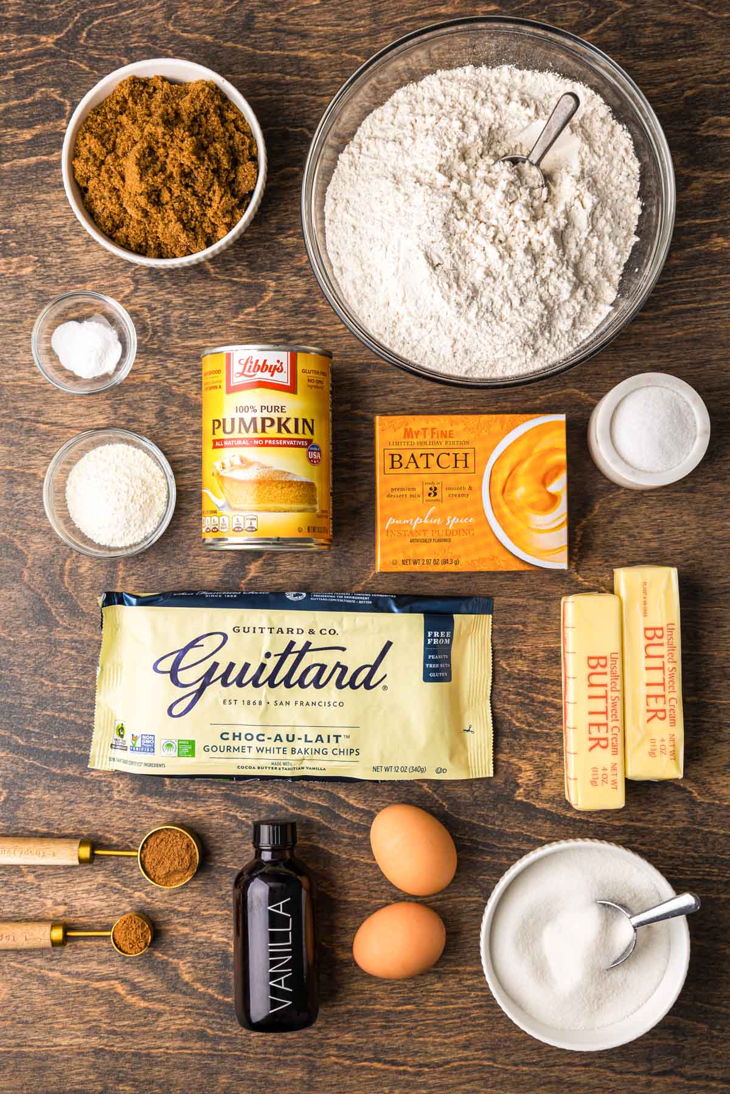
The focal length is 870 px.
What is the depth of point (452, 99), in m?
0.449
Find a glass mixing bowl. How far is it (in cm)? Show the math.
Position in the image: (496, 51)
Edges: (325, 110), (673, 206)
Apparent size = sqrt((673 - 325)^2 + (206 - 110)^2) = 361 px
True size: about 19.6 cm
Depth = focal length * true size / apparent size = 870 * 19.6 / 361 = 47.2 cm
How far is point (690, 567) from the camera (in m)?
0.516
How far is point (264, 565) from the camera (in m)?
0.521
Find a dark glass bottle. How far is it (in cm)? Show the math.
Position in the image: (275, 935)
Edges: (272, 820), (275, 1031)
Apparent size = sqrt((275 - 272)^2 + (1031 - 820)^2) = 211 px
True size: about 11.7 cm
Depth = focal length * true size / apparent size = 870 * 11.7 / 211 = 48.2 cm
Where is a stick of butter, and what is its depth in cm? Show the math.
Position in the image: (594, 700)
Edges: (591, 593), (595, 808)
Apparent size = sqrt((595 - 591)^2 + (808 - 593)^2) = 215 px
True size: about 12.0 cm
Depth = focal length * true size / apparent size = 870 * 12.0 / 215 = 48.6 cm
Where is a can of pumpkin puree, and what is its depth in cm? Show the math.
Position in the image: (266, 448)
Edges: (264, 344), (266, 548)
Apparent size = sqrt((266 - 264)^2 + (548 - 344)^2) = 204 px
True size: about 11.0 cm
Depth = focal length * true size / apparent size = 870 * 11.0 / 204 = 46.9 cm
